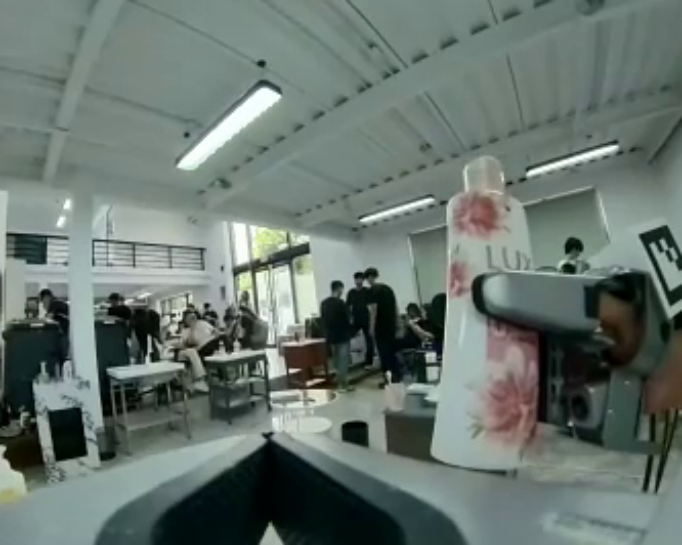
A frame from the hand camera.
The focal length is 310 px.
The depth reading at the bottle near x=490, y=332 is 0.18 metres.
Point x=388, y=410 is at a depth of 1.21 metres.
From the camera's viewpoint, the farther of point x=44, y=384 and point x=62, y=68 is point x=44, y=384.
